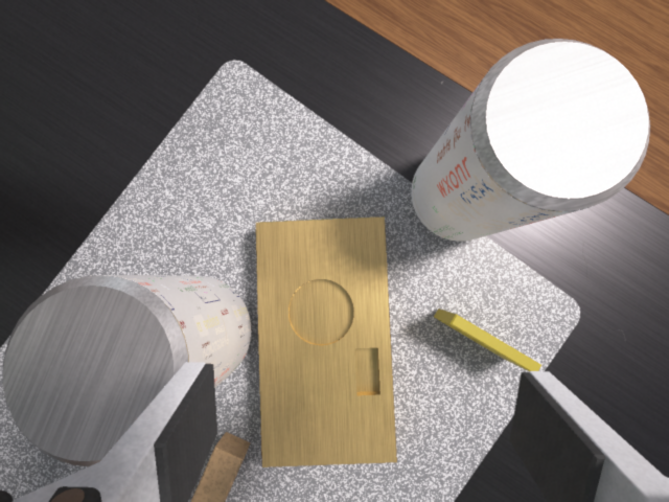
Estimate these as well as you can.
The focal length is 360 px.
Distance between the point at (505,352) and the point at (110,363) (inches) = 7.7 inches
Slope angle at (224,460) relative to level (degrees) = 1°
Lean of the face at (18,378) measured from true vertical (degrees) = 90°
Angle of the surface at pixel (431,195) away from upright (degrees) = 0°
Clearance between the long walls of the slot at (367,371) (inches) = 0.6 inches
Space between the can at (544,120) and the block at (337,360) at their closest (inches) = 0.9 inches
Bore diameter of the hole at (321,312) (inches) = 1.6 inches
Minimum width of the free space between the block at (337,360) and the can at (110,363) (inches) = 0.3 inches
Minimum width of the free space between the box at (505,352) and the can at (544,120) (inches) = 1.8 inches
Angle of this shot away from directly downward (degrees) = 4°
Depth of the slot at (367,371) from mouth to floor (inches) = 0.3 inches
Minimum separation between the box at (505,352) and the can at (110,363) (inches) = 4.9 inches
